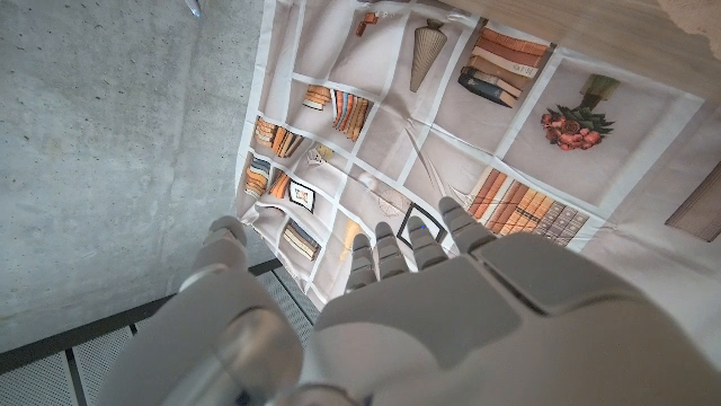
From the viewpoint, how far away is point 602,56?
39.7cm

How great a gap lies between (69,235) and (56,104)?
17.23 inches

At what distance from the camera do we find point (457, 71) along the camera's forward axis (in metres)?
0.531

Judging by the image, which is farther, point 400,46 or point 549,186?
point 400,46

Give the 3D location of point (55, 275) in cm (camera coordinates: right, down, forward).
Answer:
(-109.8, 22.5, 92.2)

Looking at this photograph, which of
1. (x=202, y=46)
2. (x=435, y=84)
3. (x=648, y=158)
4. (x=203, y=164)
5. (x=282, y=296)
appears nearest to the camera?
(x=648, y=158)

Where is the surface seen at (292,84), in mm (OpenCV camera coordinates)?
(-210, -385, 839)

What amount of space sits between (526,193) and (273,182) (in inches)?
31.45

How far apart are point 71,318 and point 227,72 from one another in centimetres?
115.7

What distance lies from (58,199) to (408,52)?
1.124 metres

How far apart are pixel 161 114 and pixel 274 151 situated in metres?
0.378

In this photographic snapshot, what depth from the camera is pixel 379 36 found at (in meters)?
0.629

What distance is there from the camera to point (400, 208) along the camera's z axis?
0.647 m

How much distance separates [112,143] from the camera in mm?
803

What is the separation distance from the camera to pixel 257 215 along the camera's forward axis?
1.026m

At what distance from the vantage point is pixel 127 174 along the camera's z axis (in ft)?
2.908

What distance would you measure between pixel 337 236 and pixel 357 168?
21.4 centimetres

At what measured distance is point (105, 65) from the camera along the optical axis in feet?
2.286

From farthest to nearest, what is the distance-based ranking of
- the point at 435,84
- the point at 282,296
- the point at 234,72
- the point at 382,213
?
1. the point at 282,296
2. the point at 234,72
3. the point at 382,213
4. the point at 435,84

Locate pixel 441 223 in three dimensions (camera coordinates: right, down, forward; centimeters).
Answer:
(20.3, 3.2, 59.0)

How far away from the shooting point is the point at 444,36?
53.9cm

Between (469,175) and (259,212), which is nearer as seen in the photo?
(469,175)

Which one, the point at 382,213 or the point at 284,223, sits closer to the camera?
the point at 382,213
